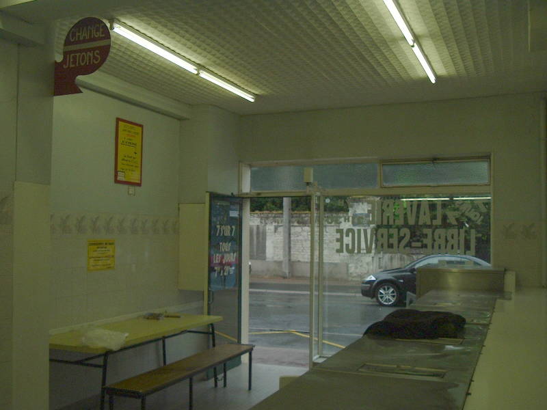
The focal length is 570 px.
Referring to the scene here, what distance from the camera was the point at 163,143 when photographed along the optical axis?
5.98m

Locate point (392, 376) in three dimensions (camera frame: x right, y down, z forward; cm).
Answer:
(41, 59, 197)

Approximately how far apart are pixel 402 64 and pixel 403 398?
11.7 feet

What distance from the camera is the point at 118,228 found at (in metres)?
5.26

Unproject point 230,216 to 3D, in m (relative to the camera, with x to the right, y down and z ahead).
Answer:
(-0.49, 0.14, 6.52)

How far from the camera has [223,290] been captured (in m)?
6.38

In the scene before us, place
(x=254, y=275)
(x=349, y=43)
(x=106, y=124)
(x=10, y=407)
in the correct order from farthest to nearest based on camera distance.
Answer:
1. (x=254, y=275)
2. (x=106, y=124)
3. (x=349, y=43)
4. (x=10, y=407)

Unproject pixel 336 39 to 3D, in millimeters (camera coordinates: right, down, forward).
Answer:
(457, -1198, 4148)

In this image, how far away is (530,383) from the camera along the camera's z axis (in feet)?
6.23

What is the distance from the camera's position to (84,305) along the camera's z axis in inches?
189

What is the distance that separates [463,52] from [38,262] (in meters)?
3.40

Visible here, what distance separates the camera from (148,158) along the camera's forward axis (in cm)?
573

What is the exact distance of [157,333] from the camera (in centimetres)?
463

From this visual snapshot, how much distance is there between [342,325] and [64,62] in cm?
427

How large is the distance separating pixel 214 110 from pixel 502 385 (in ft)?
16.0

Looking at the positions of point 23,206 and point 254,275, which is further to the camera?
point 254,275

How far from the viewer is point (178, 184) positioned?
623 centimetres

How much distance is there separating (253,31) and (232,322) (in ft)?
12.0

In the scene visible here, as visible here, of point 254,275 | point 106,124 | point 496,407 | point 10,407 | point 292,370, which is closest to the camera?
point 496,407

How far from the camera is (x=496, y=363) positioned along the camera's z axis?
7.18ft

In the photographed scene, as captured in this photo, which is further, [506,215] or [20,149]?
[506,215]

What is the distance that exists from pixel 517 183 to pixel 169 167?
3507 mm

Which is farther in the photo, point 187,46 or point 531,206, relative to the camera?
point 531,206
